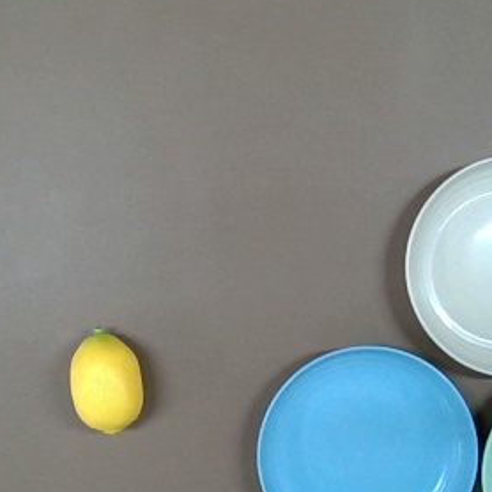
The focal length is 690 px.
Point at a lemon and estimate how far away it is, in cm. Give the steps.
Location: (108, 393)
Edges: (107, 331), (107, 432)
Apparent size = 432 - 331 = 101 px
True size ≈ 8.8 cm
Depth = focal length × true size / apparent size = 690 × 8.8 / 101 = 60.1 cm
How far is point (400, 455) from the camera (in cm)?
63.0
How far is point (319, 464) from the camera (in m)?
0.633
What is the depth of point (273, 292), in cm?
63.6
